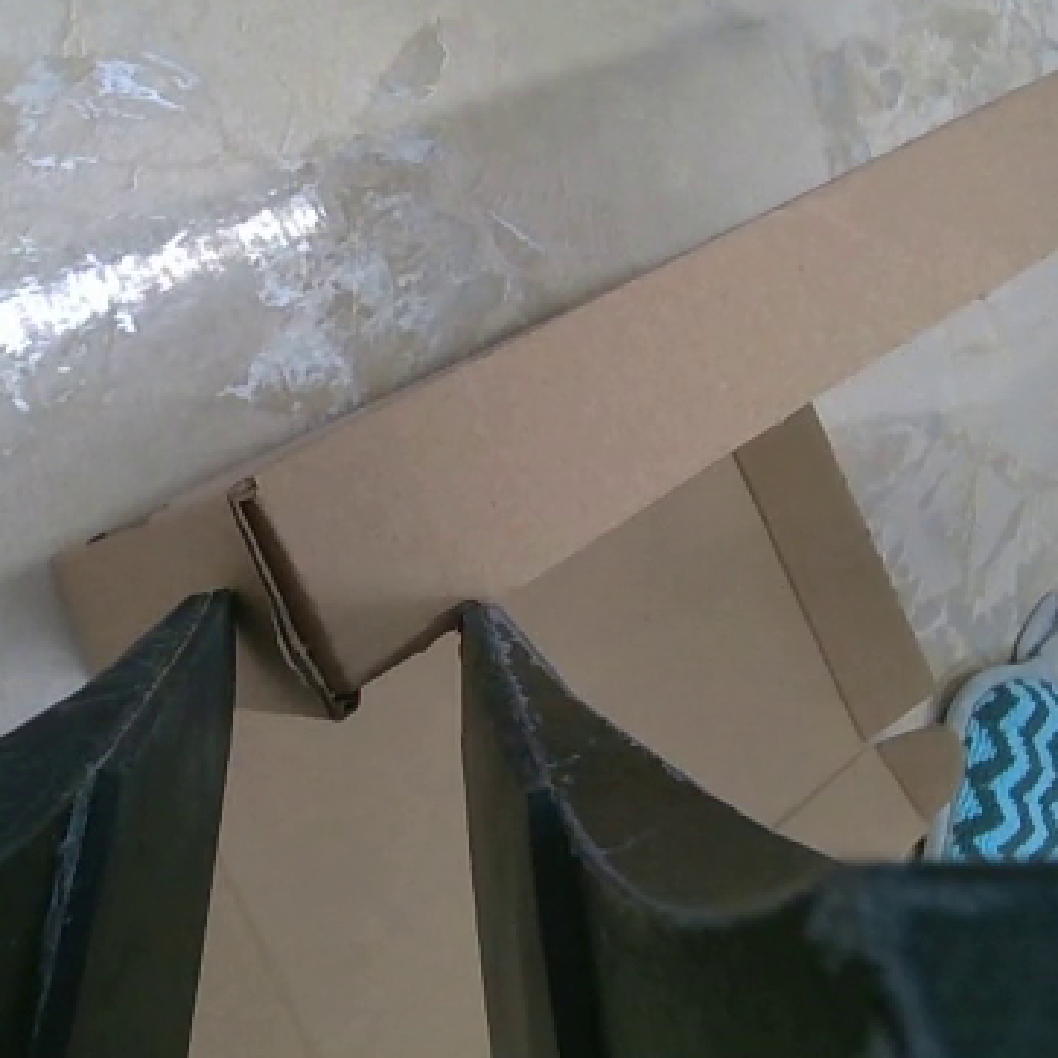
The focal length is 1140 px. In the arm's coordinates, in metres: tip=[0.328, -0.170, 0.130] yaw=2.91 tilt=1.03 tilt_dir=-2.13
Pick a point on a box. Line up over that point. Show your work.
Box: pixel (625, 479)
Going straight down, the gripper lands at: (343, 619)
Error right in the picture ≈ 0.038 m
Error up in the picture ≈ 0.018 m
Picture right, in the arm's axes = (cos(yaw), sin(yaw)) = (cos(2.91), sin(2.91)) = (-0.973, 0.230)
Picture up, in the arm's axes = (-sin(yaw), cos(yaw)) = (-0.230, -0.973)
Move = error right × picture right + error up × picture up = 0.038 × (-0.973, 0.230) + 0.018 × (-0.230, -0.973) = (-0.041, -0.009) m
New position = tip + move = (0.328, -0.170) + (-0.041, -0.009) = (0.287, -0.179) m
Distance to move = √((-0.041)² + (-0.009)²) = 0.042 m
Lined up before moving (within 0.02 m)? 0.042 ≥ 0.02, so no
